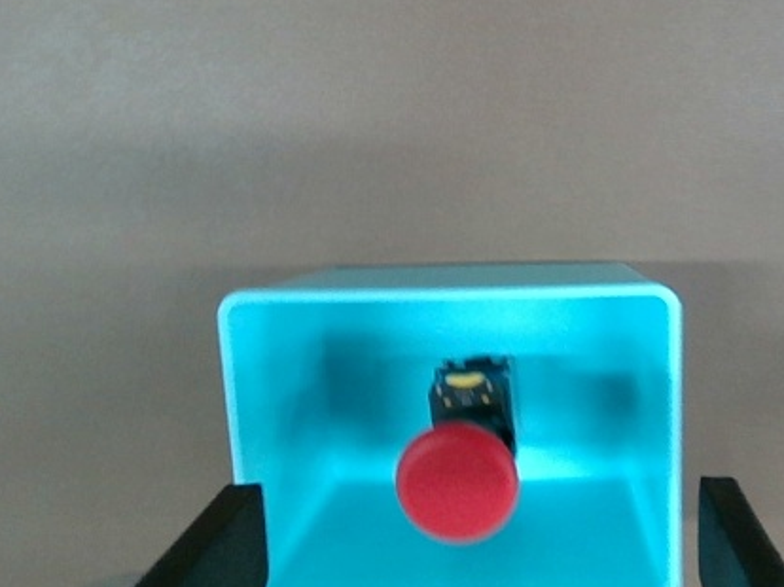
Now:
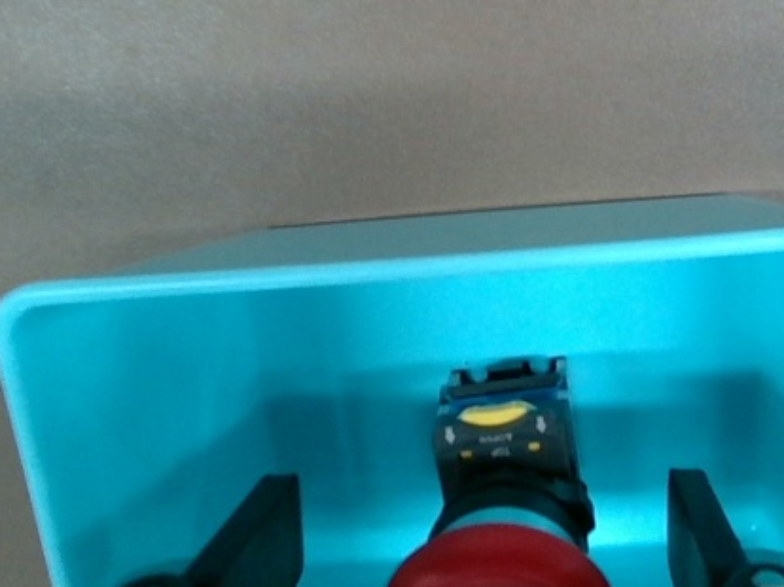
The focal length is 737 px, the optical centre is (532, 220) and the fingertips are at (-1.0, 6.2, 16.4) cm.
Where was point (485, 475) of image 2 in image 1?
[456, 414]
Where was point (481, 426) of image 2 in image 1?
[457, 387]
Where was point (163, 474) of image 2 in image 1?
[279, 402]
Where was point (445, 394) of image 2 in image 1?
[438, 372]
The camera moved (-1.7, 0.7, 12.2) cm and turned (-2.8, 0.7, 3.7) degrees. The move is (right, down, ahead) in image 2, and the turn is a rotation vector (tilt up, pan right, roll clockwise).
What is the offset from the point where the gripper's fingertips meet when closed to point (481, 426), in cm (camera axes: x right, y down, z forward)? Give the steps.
In image 1: (457, 387)
Lens distortion: small
Without the rotation = (457, 387) rotated by (2.8, -0.7, -3.7) degrees = (458, 354)
Disparity in y = 354 - 426 = -72 px
Pixels from centre = 354 - 220 = 134 px
Depth = (focal length * move down - pixels from centre * move ahead) / disparity = (737 * 0.7 - 134 * 12.2) / (-72) = (515.9 - 1634.8) / (-72) = -1118.9 / (-72) = 15.5 cm
Right of the camera = (x - centre x) * depth / focal length = (481 - 532) * 15.5 / 737 = -1.1 cm
Down from the camera = (y - centre y) * depth / focal length = (426 - 220) * 15.5 / 737 = 4.3 cm
From the fingertips = (right, down, depth) - fingertips = (-1.1, 4.3, 15.5) - (-1.0, 6.2, 16.4) = (-0.1, -1.9, -0.9) cm
Is that point where the fingertips would close? no
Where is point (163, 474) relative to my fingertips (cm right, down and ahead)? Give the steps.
In image 1: (279, 402)
Lens distortion: small
Without the rotation = (279, 402) rotated by (2.8, -0.7, -3.7) degrees = (283, 381)
Disparity in x = 283 - 163 = 120 px
Pixels from centre = 283 - 532 = -249 px
Depth = (focal length * move right - pixels from centre * move ahead) / disparity = (737 * (-1.7) - (-249) * 12.2) / 120 = (-1252.9 - (-3037.8)) / 120 = 1784.9 / 120 = 14.9 cm
Right of the camera = (x - centre x) * depth / focal length = (163 - 532) * 14.9 / 737 = -7.5 cm
Down from the camera = (y - centre y) * depth / focal length = (474 - 220) * 14.9 / 737 = 5.1 cm
From the fingertips = (right, down, depth) - fingertips = (-7.5, 5.1, 14.9) - (-1.0, 6.2, 16.4) = (-6.5, -1.1, -1.5) cm
Is that point where the fingertips would close? no
